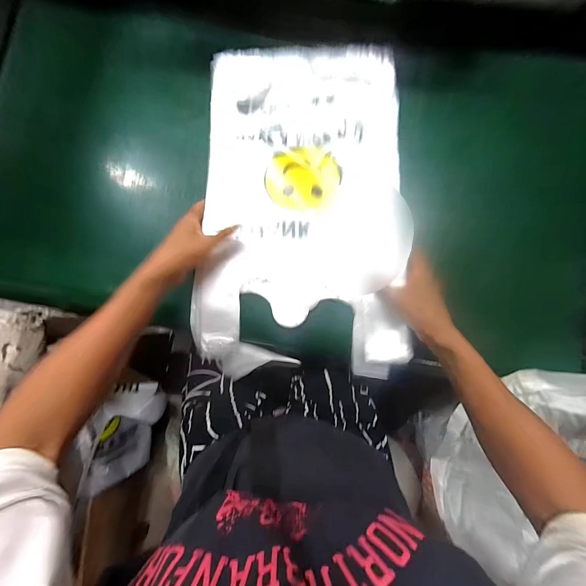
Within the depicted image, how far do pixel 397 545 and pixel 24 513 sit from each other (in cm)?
27.7

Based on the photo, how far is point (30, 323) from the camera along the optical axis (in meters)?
0.44

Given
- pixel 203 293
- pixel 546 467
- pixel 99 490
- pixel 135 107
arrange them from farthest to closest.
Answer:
pixel 99 490 > pixel 135 107 > pixel 203 293 > pixel 546 467

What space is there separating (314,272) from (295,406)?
0.27 m

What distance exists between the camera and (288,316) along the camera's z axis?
1.384ft

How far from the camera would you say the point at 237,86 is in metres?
0.45

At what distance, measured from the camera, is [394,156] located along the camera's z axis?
0.44 metres

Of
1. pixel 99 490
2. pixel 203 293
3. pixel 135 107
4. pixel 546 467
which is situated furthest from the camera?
pixel 99 490

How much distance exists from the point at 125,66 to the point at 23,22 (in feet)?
0.59

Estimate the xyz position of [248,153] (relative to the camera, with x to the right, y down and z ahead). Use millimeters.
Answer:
(-72, -226, 452)

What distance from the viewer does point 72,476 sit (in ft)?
3.06

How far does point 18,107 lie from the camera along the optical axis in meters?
0.49

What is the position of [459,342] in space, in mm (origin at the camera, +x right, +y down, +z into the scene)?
(196, 57, 334)

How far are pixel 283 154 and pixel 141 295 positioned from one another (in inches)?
11.85

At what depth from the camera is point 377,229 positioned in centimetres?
41.0

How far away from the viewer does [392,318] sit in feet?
1.31

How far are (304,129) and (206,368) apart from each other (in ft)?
1.51

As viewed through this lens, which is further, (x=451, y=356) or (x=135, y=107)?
(x=135, y=107)

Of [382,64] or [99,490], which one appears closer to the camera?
[382,64]

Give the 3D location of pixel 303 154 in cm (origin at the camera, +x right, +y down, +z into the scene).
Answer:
(1.8, -21.9, 44.4)

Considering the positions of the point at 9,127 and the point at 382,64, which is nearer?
the point at 382,64

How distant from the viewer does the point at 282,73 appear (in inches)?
17.32

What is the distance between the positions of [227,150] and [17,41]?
1.365ft
